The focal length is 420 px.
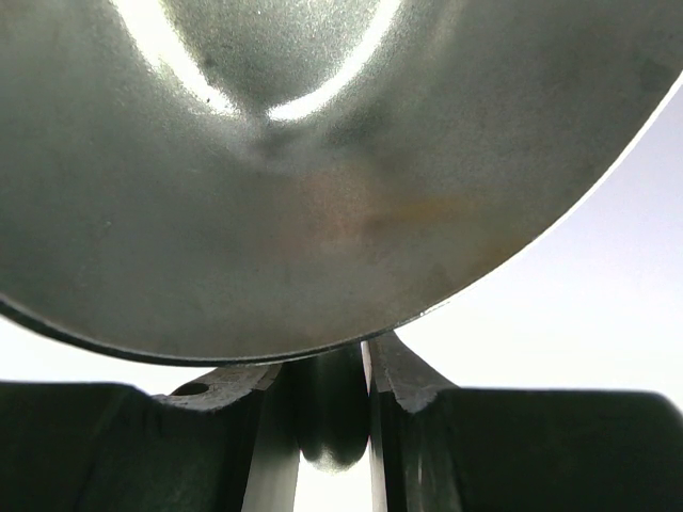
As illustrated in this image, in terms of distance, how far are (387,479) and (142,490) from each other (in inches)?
1.46

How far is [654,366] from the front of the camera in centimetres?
48.8

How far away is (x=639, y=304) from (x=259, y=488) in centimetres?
56.7

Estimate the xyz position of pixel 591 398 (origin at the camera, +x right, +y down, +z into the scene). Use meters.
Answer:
(0.019, 0.011, 0.033)

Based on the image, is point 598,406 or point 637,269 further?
point 637,269

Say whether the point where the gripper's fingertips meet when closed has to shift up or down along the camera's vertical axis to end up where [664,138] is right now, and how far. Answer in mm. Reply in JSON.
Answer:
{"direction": "up", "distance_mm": 146}

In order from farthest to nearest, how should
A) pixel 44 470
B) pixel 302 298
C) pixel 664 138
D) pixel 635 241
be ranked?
1. pixel 635 241
2. pixel 664 138
3. pixel 302 298
4. pixel 44 470

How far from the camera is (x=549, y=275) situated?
55.1 centimetres

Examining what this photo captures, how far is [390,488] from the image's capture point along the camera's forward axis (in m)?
0.063

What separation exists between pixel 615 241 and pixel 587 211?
0.050m

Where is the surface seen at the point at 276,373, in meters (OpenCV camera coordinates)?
(-0.016, 0.026, 0.090)

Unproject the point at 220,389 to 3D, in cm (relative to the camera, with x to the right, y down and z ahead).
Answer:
(-2.1, 2.2, 6.9)

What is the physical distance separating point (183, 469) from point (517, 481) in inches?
1.56

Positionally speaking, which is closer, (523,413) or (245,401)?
(523,413)

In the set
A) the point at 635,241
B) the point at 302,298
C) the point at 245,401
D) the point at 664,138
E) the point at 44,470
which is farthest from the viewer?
the point at 635,241

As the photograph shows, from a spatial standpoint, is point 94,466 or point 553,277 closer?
point 94,466

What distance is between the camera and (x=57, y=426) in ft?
0.104

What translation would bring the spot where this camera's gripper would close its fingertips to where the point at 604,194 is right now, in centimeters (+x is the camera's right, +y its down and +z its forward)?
(31.5, -9.1, 35.7)

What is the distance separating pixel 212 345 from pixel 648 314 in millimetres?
574

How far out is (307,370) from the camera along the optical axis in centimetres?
9.6

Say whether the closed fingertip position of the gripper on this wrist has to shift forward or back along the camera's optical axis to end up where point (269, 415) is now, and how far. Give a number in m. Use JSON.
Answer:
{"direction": "back", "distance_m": 0.067}

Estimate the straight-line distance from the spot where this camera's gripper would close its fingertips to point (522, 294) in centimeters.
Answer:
48.6

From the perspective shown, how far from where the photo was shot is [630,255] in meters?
0.509

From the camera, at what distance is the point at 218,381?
2.98 inches

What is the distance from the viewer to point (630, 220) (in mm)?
503

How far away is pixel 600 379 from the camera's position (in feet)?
1.715
